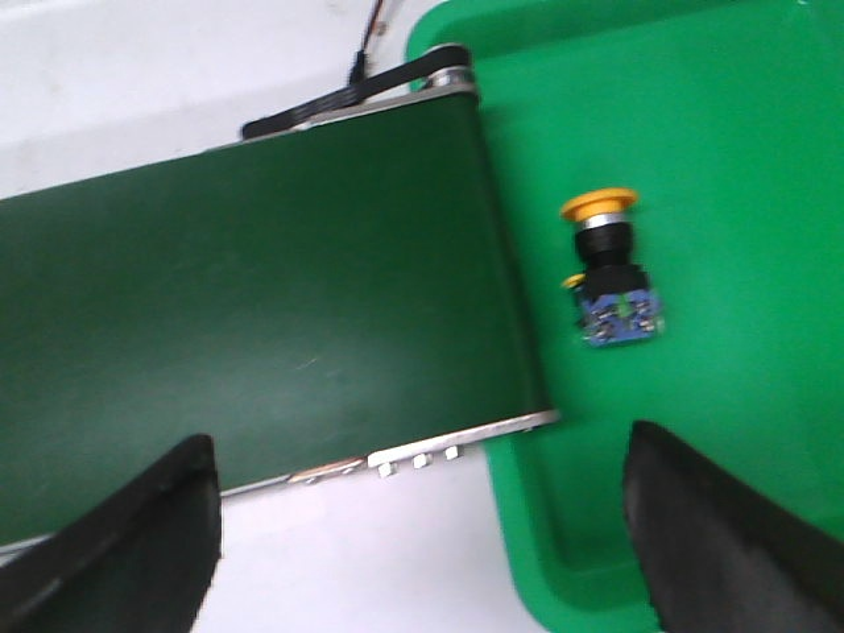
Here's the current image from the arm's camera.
up-down alignment to the green tray at <704, 106>, tool frame (inches; count up as positive): 1.7
forward gap from the fingertips along the gripper's axis to the green tray at <704, 106> (inches): 11.4
the green tray at <704, 106> lateral position vs fingertips (inches; positive means right): 6.2
